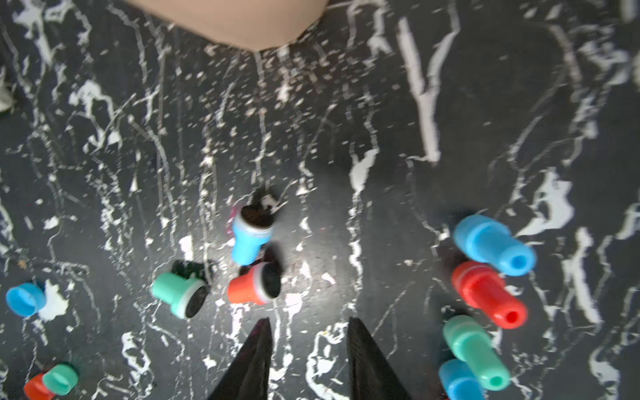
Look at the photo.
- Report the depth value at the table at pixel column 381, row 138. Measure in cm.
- Around 14.5 centimetres.
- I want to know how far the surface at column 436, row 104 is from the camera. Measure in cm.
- Around 13.8 centimetres.
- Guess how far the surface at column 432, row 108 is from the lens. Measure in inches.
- Around 5.4 inches.
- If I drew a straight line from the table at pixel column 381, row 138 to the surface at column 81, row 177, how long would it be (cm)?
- Around 21.9 centimetres.
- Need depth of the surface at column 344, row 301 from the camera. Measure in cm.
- Around 17.5 centimetres.
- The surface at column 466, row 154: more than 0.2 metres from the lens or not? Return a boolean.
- False
